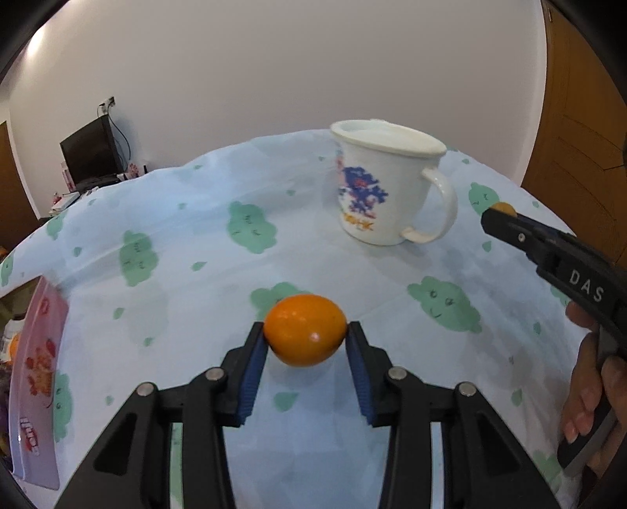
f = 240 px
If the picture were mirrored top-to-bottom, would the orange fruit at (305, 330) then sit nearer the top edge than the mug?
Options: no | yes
yes
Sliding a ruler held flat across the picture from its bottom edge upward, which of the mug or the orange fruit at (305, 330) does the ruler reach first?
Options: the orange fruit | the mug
the orange fruit
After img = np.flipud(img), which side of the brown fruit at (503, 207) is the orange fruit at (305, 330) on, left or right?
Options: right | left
left
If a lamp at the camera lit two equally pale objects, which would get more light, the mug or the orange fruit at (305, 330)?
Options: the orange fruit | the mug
the orange fruit
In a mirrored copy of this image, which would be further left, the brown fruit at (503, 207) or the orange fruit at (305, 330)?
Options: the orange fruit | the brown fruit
the brown fruit
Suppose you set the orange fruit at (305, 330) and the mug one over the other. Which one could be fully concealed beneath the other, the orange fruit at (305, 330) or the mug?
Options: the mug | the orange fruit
the orange fruit
